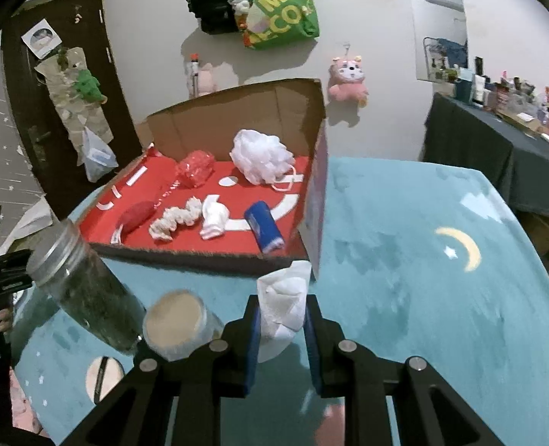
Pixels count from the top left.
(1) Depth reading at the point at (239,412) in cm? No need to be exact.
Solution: 12 centimeters
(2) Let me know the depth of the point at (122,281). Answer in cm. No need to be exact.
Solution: 25 centimeters
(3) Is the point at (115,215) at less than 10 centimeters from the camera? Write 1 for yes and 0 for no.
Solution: 0
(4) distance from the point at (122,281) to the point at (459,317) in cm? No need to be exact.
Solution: 37 centimeters
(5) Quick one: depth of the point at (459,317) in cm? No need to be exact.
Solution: 14 centimeters
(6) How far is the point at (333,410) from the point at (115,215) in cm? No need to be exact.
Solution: 41 centimeters
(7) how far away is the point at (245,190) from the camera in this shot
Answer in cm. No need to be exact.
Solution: 34 centimeters
